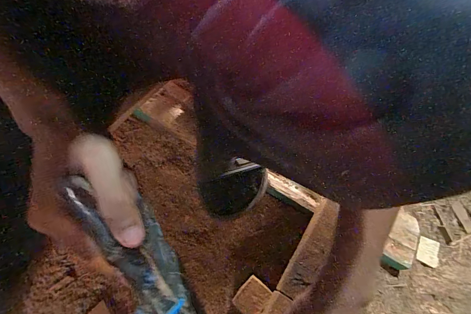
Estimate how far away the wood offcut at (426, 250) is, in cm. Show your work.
Edges: (428, 238), (428, 267)
Physical size ≈ 4.8 cm
Size in the image = 267 − 238 = 29 px
Focal length ≈ 290 px
Distance from the camera = focal length × physical size ÷ size in the image = 290 × 4.8 ÷ 29 = 48.0 cm
